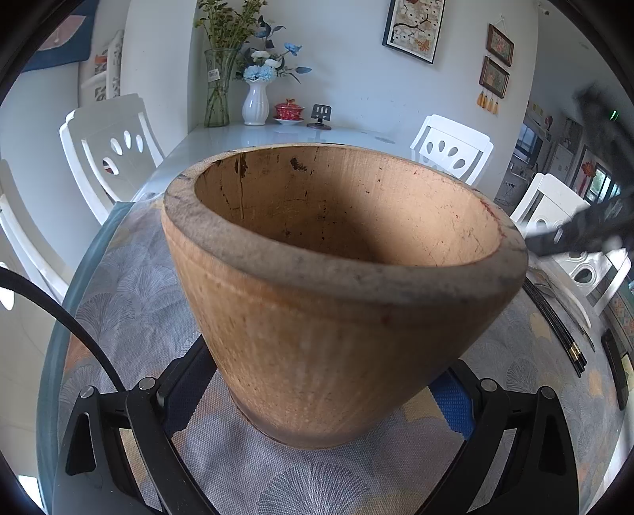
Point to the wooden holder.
(x=317, y=317)
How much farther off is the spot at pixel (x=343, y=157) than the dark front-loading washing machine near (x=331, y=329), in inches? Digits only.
Dark front-loading washing machine not found
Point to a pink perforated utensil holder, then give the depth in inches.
Not in frame
